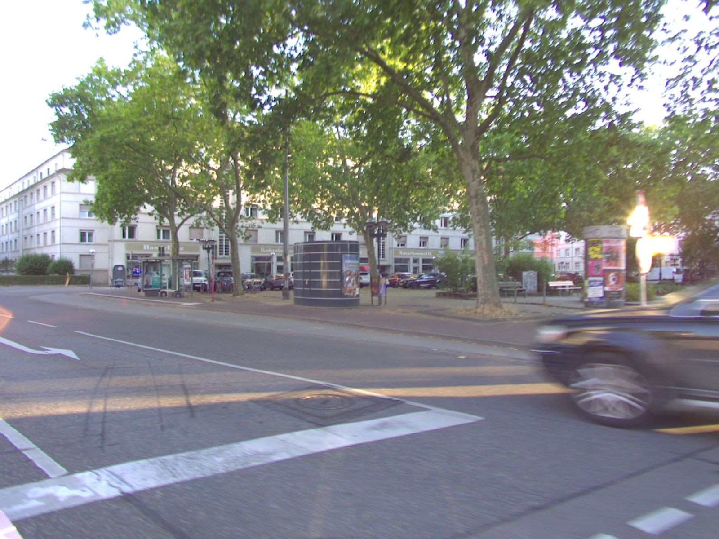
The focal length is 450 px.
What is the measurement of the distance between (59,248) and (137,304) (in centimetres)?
3574

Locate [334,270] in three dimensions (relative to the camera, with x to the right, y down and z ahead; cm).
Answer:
(-104, 2, 1815)

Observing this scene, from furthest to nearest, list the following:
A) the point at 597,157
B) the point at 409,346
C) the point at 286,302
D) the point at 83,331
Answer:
the point at 286,302, the point at 597,157, the point at 83,331, the point at 409,346

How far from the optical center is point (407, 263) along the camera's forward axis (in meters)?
64.8

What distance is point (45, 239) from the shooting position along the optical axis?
5667 cm

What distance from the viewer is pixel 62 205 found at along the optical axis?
168 feet

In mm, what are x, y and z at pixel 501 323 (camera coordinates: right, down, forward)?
(4239, 1570, 13820)

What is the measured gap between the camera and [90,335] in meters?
11.6

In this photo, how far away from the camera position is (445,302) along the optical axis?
2234 cm

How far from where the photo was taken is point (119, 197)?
93.2 ft

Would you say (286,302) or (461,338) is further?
(286,302)

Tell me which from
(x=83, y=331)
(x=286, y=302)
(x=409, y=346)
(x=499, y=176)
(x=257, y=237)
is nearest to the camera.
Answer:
(x=409, y=346)

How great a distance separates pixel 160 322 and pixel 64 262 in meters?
39.1

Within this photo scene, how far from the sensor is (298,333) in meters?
12.9

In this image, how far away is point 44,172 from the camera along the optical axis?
5768 centimetres

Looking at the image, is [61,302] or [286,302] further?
[61,302]

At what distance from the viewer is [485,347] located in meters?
10.5

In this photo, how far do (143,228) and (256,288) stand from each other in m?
21.0

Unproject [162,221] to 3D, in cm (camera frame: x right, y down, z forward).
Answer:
(-1786, -422, 3950)

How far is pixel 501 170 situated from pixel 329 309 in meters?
10.3

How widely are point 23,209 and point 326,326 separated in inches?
2761

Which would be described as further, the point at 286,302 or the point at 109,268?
the point at 109,268

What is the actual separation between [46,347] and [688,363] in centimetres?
1112
